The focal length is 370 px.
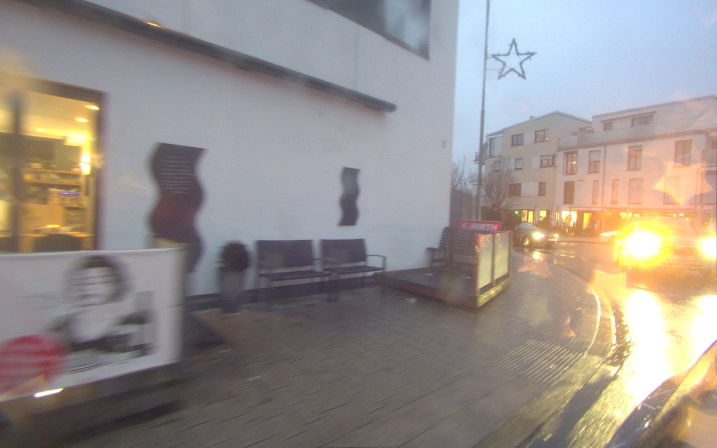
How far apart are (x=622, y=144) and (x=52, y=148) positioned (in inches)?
1786

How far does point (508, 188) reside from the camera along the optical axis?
48260 mm

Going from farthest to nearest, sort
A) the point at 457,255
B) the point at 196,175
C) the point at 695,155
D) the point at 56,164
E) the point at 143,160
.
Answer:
the point at 695,155 → the point at 457,255 → the point at 196,175 → the point at 143,160 → the point at 56,164

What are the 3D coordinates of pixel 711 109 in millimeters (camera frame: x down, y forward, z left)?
(-9283, 32483, -31332)

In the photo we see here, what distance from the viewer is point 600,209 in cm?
4019

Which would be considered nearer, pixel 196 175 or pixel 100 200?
pixel 100 200

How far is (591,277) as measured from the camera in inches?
365

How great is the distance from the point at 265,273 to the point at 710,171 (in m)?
37.0

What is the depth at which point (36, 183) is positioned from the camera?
389cm

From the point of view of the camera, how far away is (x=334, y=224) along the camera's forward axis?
256 inches

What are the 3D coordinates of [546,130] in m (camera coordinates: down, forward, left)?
(-10.21, 43.98, -22.86)

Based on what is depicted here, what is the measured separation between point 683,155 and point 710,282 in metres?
32.7

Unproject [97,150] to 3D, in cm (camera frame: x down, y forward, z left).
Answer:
(-76, 423, 292)

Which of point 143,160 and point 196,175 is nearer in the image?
point 143,160

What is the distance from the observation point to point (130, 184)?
14.5ft

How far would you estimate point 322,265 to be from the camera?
6.33 m

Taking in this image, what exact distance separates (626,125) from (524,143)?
34.4 ft

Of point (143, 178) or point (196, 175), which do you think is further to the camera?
point (196, 175)

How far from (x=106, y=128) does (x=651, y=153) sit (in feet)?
144

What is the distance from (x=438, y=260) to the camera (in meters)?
8.36

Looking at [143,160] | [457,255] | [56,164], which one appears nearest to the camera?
[56,164]

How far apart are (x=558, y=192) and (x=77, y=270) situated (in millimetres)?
47970

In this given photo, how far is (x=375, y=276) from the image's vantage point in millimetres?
7164
